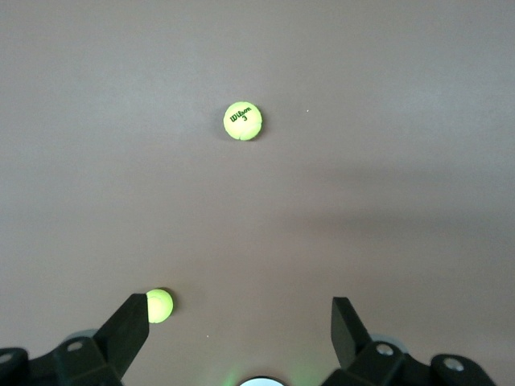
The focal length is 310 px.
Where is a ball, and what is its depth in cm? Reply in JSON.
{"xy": [242, 118], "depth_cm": 54.0}
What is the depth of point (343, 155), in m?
0.607
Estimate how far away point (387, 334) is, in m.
0.678
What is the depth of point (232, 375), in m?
0.715
